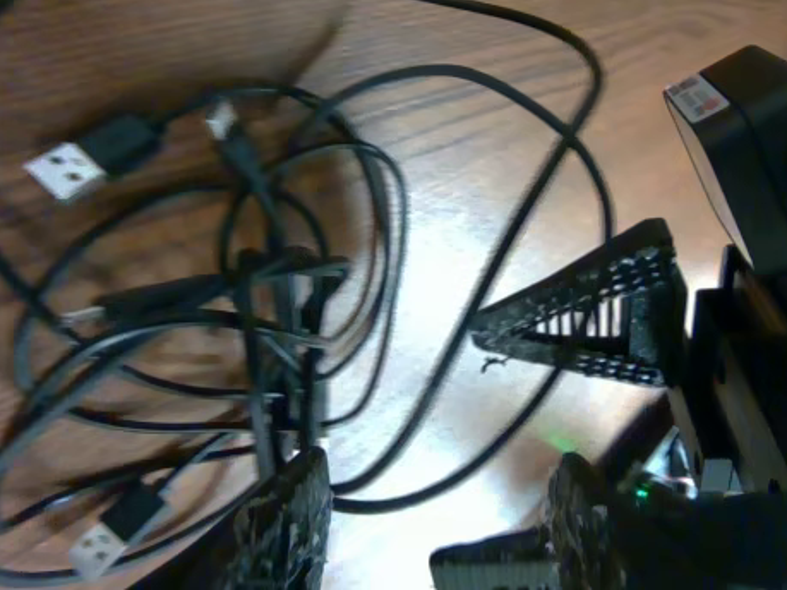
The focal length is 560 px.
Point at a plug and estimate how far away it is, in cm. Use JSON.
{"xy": [107, 153], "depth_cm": 14.6}
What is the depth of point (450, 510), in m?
0.32
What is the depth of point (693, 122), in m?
0.12
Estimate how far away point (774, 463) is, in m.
0.12
